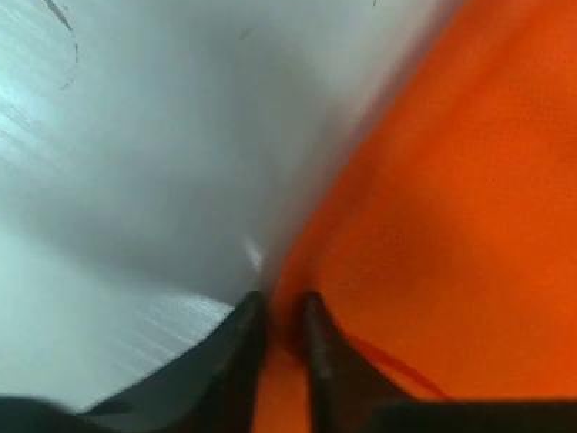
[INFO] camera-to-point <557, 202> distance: 14.0cm
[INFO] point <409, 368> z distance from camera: 15.6cm
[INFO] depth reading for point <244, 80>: 12.2cm
